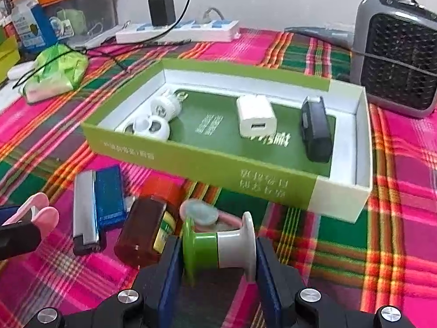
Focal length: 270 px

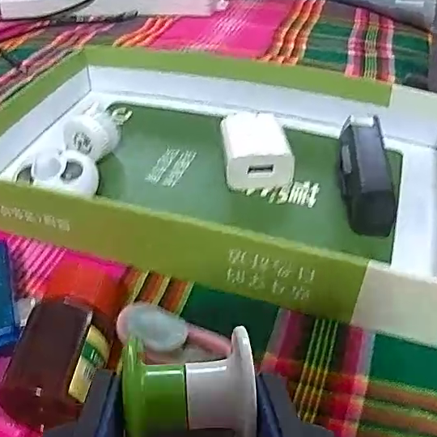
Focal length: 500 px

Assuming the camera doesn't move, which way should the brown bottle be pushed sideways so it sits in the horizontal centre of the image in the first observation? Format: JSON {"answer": "right"}
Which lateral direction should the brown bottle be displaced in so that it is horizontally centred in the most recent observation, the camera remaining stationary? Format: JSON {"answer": "right"}
